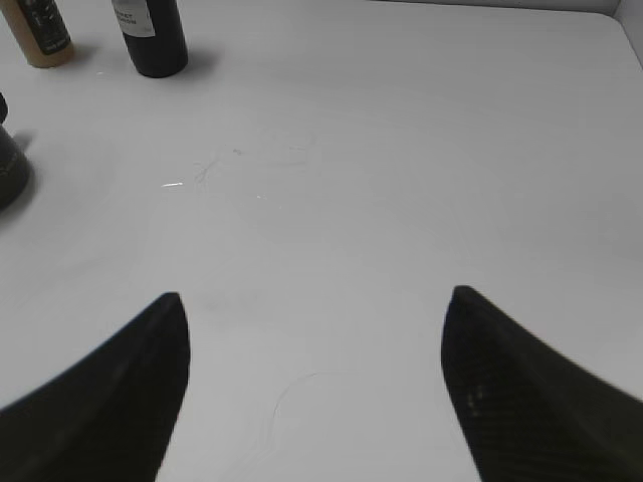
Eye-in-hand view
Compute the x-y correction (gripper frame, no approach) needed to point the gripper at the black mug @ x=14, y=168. left 24.5 cm / down 5.5 cm
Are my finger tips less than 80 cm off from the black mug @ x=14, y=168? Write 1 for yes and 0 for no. 1
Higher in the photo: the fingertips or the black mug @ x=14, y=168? the black mug @ x=14, y=168
